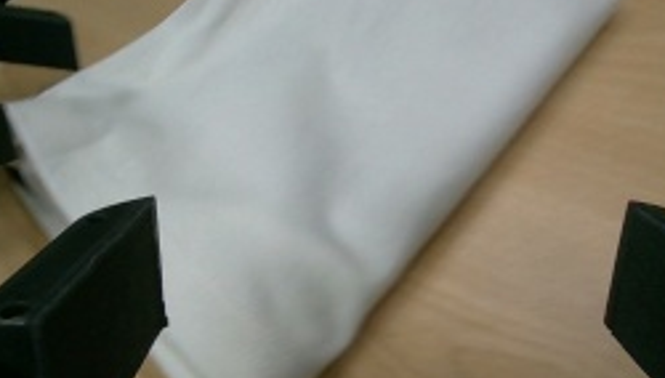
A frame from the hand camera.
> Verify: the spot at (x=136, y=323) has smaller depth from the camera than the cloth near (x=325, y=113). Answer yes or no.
Yes.
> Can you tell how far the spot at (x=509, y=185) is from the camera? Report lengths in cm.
17.0
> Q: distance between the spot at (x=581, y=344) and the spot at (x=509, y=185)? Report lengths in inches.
2.0
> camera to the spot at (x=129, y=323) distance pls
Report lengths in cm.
8.4
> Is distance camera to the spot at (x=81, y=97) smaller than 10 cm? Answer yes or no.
No.
